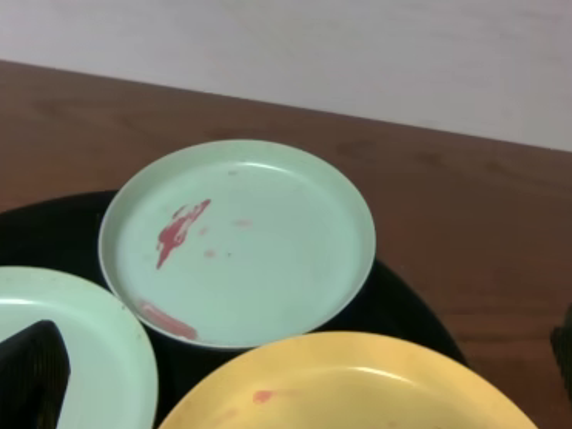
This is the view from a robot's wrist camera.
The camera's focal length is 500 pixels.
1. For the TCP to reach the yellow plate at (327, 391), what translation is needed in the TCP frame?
Right by 0.6 in, then down by 5.7 in, then forward by 4.7 in
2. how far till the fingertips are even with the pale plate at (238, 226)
About 9.7 in
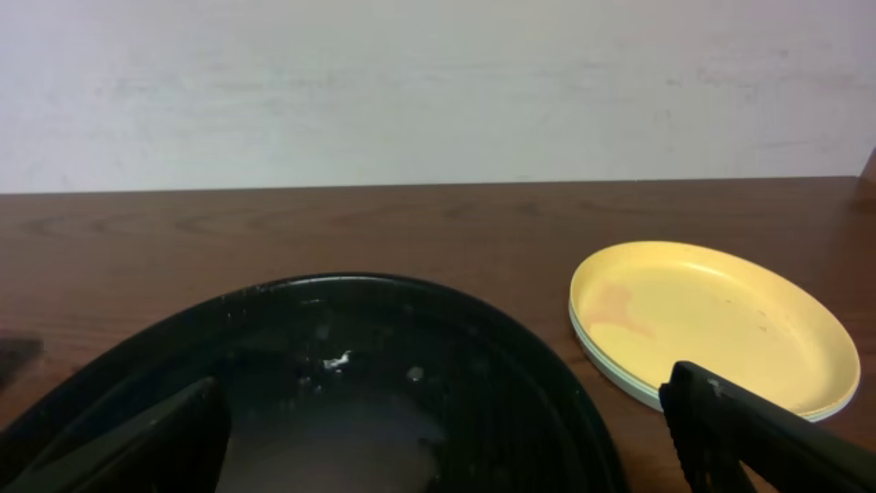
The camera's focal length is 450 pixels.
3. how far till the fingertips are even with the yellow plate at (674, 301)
About 9.5 in
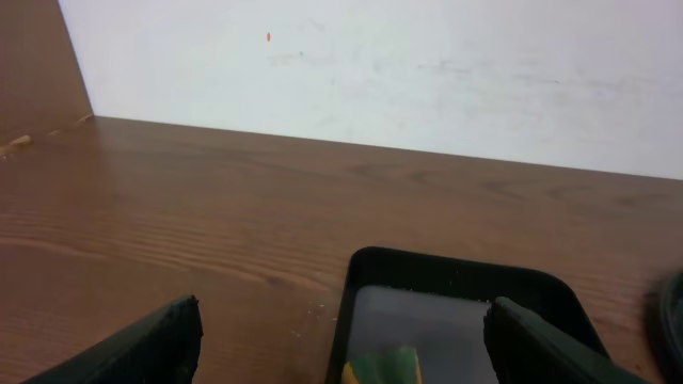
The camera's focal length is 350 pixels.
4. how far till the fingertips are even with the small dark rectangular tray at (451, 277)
About 6.9 in
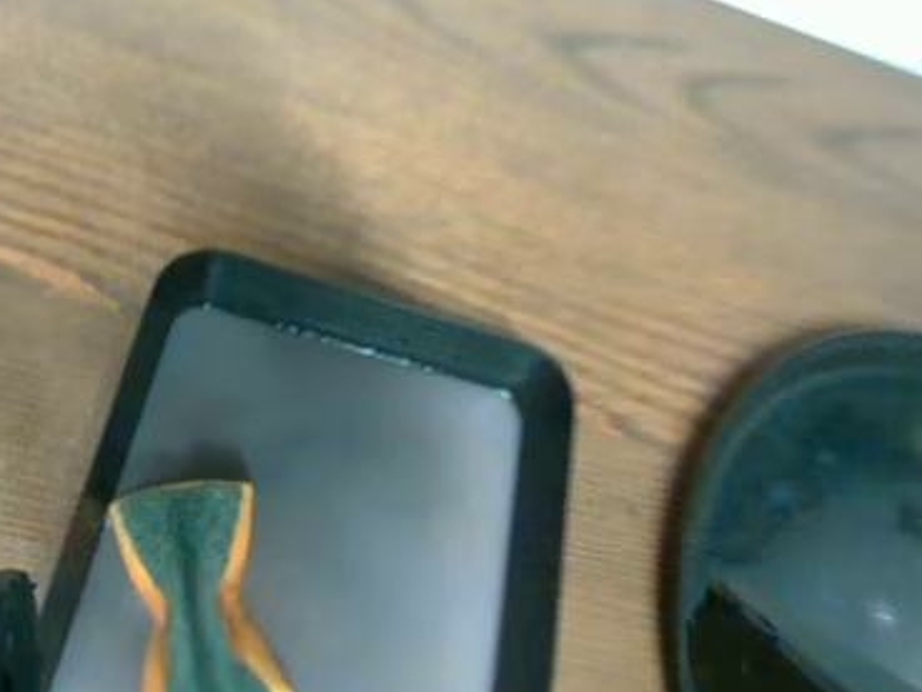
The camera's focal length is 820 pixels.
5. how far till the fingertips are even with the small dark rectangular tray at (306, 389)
About 9.6 in
